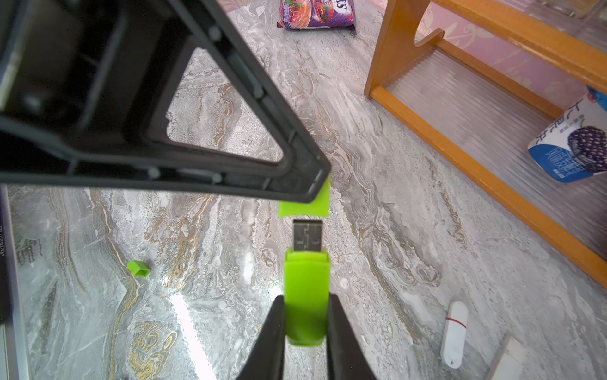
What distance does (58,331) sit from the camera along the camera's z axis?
0.230 metres

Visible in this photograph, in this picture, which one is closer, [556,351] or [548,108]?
[556,351]

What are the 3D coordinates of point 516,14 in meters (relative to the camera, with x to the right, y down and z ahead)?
(0.179, -0.135, 0.179)

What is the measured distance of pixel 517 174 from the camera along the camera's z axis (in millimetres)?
289

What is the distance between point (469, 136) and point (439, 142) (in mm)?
68

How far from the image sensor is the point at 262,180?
66 mm

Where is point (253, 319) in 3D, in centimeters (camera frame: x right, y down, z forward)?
(-5.5, 13.5, 23.2)

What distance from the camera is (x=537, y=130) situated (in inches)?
12.55

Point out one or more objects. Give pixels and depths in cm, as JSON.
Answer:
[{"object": "plug", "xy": [307, 234], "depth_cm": 8.6}, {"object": "green USB drive", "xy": [306, 275], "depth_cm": 8.6}]

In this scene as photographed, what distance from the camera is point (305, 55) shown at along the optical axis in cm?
40.3

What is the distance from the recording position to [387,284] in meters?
0.244

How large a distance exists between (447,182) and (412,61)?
0.677 ft

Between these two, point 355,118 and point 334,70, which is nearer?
point 355,118

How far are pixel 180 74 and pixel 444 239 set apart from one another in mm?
304

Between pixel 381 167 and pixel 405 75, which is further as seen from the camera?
pixel 405 75

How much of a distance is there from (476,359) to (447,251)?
0.325 ft

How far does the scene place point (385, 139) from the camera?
1.062ft

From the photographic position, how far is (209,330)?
0.750 feet
